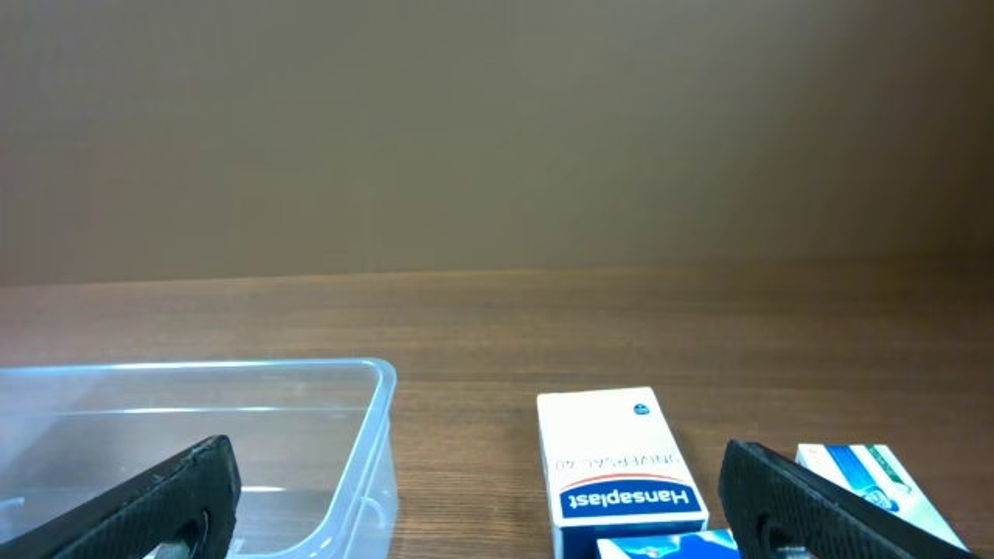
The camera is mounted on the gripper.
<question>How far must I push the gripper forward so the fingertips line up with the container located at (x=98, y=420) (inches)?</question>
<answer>The container located at (x=98, y=420): 7.0 in.</answer>
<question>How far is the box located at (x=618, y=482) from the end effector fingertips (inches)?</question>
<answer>Estimated at 8.4 in.</answer>
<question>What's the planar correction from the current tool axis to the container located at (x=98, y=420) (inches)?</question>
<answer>The gripper should go 10.0 in left and 5.7 in down.</answer>
